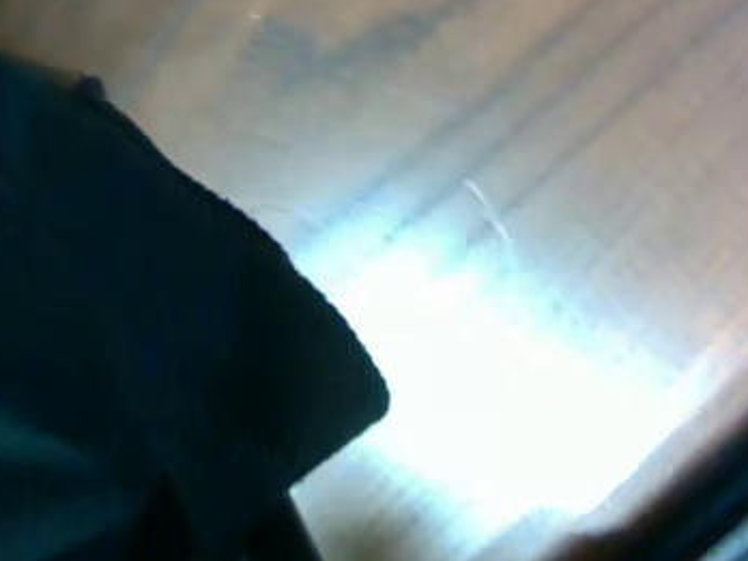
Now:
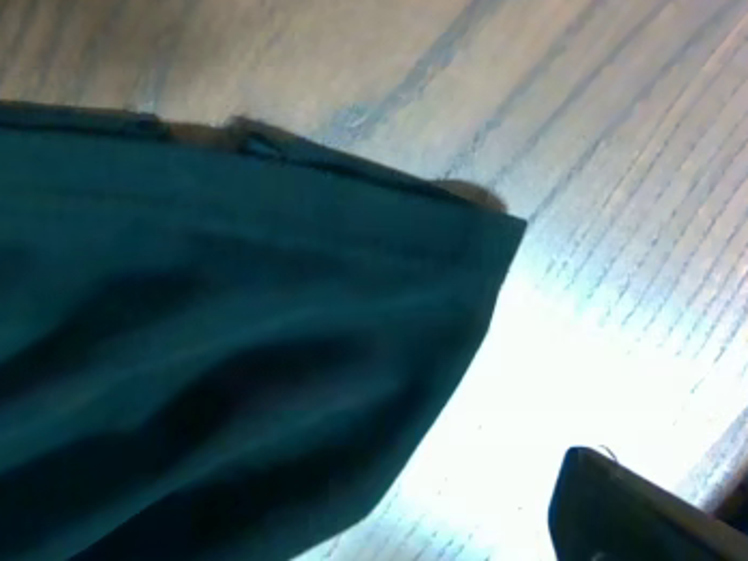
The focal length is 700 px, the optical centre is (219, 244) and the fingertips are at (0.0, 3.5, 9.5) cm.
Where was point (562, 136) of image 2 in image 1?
[607, 78]
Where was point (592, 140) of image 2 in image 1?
[636, 85]
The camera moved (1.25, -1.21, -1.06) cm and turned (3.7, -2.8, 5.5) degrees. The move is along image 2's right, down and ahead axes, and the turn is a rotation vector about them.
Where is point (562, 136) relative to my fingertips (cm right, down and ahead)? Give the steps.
In image 1: (607, 78)
Lens distortion: small
With the camera's turn undone = (607, 78) rotated by (-3.7, 2.8, -5.5) degrees = (631, 83)
Shift in x = 631 - 562 = 69 px
Pixels from centre = 631 - 219 = 412 px
Depth = (focal length * move right - pixels from centre * move ahead) / shift = (700 * 1.25 - 412 * (-1.06)) / 69 = (875 - (-436.72)) / 69 = 1311.72 / 69 = 19.0 cm
Right of the camera = (x - centre x) * depth / focal length = (562 - 219) * 19.0 / 700 = 9.3 cm
Down from the camera = (y - centre y) * depth / focal length = (136 - 244) * 19.0 / 700 = -2.9 cm
Offset = (right, down, depth) - fingertips = (9.3, -2.9, 19.0) - (0.0, 3.5, 9.5) = (9.3, -6.4, 9.5) cm
If I closed now, would that point be between the fingertips? no
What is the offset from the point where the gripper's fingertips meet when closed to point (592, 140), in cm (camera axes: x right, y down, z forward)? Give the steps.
In image 1: (636, 85)
Lens distortion: small
With the camera's turn undone = (636, 85) rotated by (-3.7, 2.8, -5.5) degrees = (662, 87)
Shift in x = 662 - 592 = 70 px
Pixels from centre = 662 - 219 = 443 px
Depth = (focal length * move right - pixels from centre * move ahead) / shift = (700 * 1.25 - 443 * (-1.06)) / 70 = (875 - (-469.58)) / 70 = 1344.58 / 70 = 19.2 cm
Right of the camera = (x - centre x) * depth / focal length = (592 - 219) * 19.2 / 700 = 10.2 cm
Down from the camera = (y - centre y) * depth / focal length = (140 - 244) * 19.2 / 700 = -2.9 cm
Offset = (right, down, depth) - fingertips = (10.2, -2.9, 19.2) - (0.0, 3.5, 9.5) = (10.2, -6.4, 9.7) cm
If I closed now, would that point be between the fingertips? no
